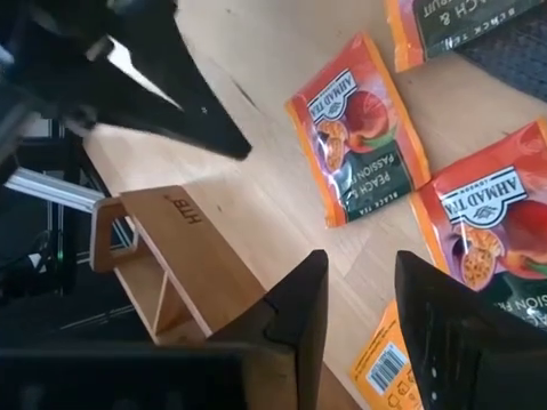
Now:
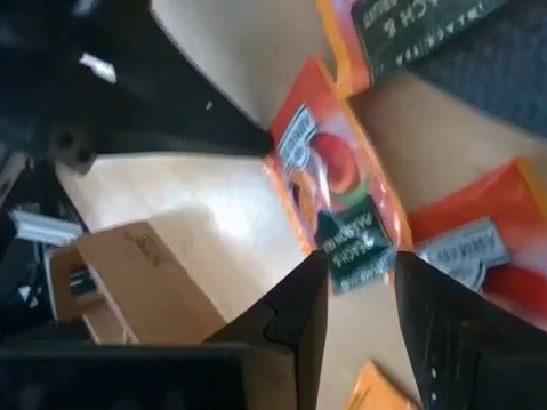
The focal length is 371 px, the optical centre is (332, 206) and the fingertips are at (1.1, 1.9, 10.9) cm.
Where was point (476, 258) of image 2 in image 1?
[498, 196]
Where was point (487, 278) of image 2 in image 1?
[507, 212]
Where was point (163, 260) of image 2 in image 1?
[198, 220]
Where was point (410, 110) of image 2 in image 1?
[453, 83]
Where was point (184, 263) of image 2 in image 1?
[215, 223]
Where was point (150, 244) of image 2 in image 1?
[185, 205]
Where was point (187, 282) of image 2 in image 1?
[219, 240]
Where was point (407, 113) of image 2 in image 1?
[449, 86]
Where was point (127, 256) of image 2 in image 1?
[167, 213]
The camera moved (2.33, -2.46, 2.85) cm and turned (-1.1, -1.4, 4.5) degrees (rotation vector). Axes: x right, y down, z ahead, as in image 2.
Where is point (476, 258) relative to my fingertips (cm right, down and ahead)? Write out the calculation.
In image 1: (498, 196)
Lens distortion: small
Corrected for the turn = (498, 196) rotated by (1.1, 1.4, -4.5) degrees = (508, 175)
Parallax in y = 175 − 258 = -83 px
Pixels from centre = 175 − 206 = -31 px
Depth = (focal length × move down − pixels from centre × move ahead) ÷ parallax = (371 × (-2.46) − (-31) × 2.85) ÷ (-83) = (-912.66 − (-88.35)) ÷ (-83) = -824.31 ÷ (-83) = 9.9 cm
Right of the camera = (x − centre x) × depth ÷ focal length = (476 − 332) × 9.9 ÷ 371 = 3.8 cm
Down from the camera = (y − centre y) × depth ÷ focal length = (258 − 206) × 9.9 ÷ 371 = 1.4 cm
Offset = (right, down, depth) − fingertips = (3.8, 1.4, 9.9) − (1.1, 1.9, 10.9) = (2.7, -0.5, -1.0) cm
Is that point where the fingertips would close? maybe
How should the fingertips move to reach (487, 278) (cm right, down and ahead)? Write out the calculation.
In image 1: (507, 212)
Lens distortion: small
Corrected for the turn = (507, 212) rotated by (1.1, 1.4, -4.5) degrees = (518, 191)
Parallax in y = 191 − 278 = -87 px
Pixels from centre = 191 − 206 = -15 px
Depth = (focal length × move down − pixels from centre × move ahead) ÷ parallax = (371 × (-2.46) − (-15) × 2.85) ÷ (-87) = (-912.66 − (-42.75)) ÷ (-87) = -869.91 ÷ (-87) = 10.0 cm
Right of the camera = (x − centre x) × depth ÷ focal length = (487 − 332) × 10.0 ÷ 371 = 4.2 cm
Down from the camera = (y − centre y) × depth ÷ focal length = (278 − 206) × 10.0 ÷ 371 = 1.9 cm
Offset = (right, down, depth) − fingertips = (4.2, 1.9, 10.0) − (1.1, 1.9, 10.9) = (3.1, 0.0, -0.9) cm
Is that point where the fingertips would close? maybe
